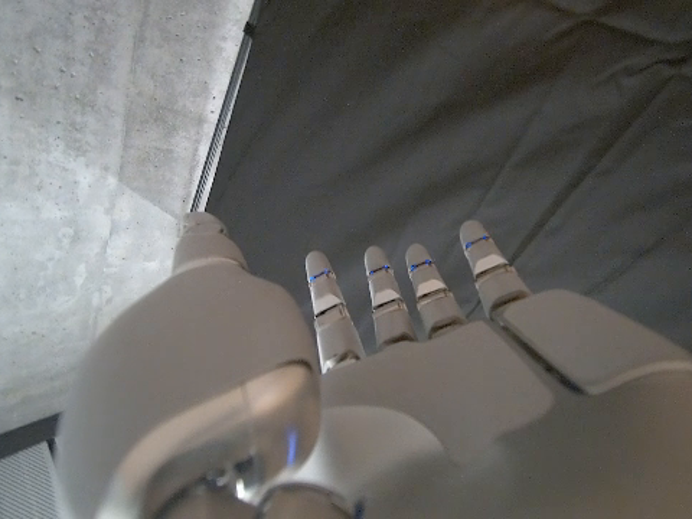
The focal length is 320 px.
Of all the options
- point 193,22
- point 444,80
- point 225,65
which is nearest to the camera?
point 444,80

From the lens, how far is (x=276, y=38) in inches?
28.39

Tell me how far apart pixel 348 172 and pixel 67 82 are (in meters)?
0.59

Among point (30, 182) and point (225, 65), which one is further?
point (225, 65)

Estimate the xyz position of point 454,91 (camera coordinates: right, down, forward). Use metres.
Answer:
(0.169, -0.237, 0.493)

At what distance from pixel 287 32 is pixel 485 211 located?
546 millimetres

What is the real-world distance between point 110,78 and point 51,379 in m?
0.88

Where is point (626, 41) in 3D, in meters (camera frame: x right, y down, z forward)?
(0.327, -0.233, 0.364)

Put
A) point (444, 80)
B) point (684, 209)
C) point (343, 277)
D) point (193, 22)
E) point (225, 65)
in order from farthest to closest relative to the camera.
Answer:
point (225, 65) > point (193, 22) > point (343, 277) > point (444, 80) > point (684, 209)

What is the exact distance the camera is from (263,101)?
770 mm

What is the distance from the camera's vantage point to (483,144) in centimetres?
47.7

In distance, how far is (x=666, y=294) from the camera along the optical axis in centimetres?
37.4

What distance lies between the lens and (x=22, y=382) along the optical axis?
98.6 centimetres

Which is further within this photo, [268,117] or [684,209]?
[268,117]

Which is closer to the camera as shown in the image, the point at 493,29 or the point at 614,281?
the point at 614,281

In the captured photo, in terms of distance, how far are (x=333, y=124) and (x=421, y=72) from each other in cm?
19.5

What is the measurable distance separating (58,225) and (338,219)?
27.32 inches

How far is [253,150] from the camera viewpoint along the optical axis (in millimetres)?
812

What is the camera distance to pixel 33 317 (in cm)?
89.9

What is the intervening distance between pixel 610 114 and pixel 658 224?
5.31 inches

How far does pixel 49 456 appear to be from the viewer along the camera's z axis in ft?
3.42

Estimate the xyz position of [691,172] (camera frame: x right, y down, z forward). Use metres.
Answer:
(0.389, -0.090, 0.346)

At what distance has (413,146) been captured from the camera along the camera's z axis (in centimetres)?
54.8
